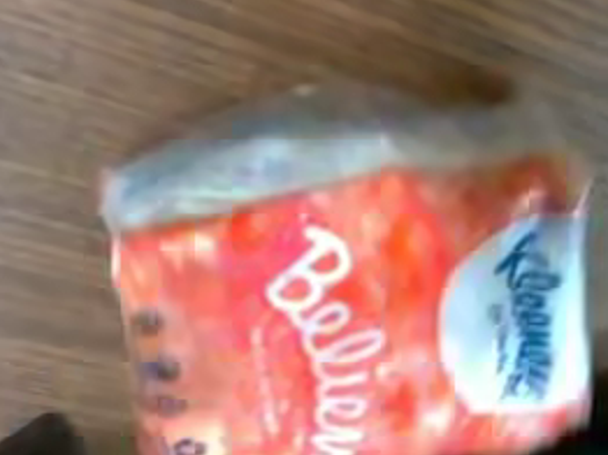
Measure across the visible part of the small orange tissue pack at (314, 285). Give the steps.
Real size ≈ 6.7 cm
Edges: (122, 313), (586, 248)
Apparent size = √((586 − 122)² + (313 − 248)²) = 469 px
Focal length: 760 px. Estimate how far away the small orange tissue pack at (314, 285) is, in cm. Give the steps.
Depth = focal length × real size ÷ apparent size = 760 × 6.7 ÷ 469 = 10.9 cm
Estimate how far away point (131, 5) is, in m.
0.11
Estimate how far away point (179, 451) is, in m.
0.12
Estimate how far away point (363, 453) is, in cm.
12.2
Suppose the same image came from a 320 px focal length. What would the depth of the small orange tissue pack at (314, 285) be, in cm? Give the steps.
Depth = focal length × real size ÷ apparent size = 320 × 6.7 ÷ 469 = 4.6 cm
